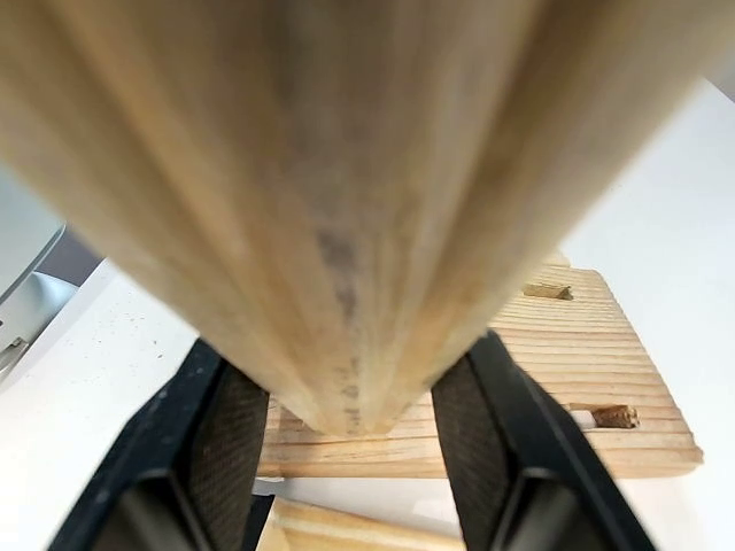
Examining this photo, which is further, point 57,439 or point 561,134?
point 57,439

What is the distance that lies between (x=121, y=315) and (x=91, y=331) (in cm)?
1.7

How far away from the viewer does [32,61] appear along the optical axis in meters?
0.03

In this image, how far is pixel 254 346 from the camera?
0.202ft

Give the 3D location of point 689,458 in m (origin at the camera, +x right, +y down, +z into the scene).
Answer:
(0.144, 0.072, 0.151)

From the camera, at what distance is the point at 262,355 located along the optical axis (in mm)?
64

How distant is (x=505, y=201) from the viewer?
0.04 metres

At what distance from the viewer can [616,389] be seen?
171 mm

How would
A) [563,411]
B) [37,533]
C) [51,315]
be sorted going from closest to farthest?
1. [563,411]
2. [37,533]
3. [51,315]

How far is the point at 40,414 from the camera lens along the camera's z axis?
175 millimetres

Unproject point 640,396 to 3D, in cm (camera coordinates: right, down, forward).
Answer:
(13.5, 4.9, 16.9)

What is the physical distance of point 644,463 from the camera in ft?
0.49

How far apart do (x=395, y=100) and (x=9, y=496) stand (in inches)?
8.96

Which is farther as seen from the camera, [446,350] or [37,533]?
[37,533]

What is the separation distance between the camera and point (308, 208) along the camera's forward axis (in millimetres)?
40

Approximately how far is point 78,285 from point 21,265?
0.162 ft

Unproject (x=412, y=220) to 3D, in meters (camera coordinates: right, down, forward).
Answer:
(0.006, -0.009, 0.042)

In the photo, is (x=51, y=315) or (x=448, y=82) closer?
(x=448, y=82)

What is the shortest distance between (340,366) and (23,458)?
19.4cm

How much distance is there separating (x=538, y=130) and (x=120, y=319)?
0.24 meters

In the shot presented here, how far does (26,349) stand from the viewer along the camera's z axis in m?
0.20

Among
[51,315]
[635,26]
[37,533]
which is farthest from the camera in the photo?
[51,315]

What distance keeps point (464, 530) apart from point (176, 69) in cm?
8.9
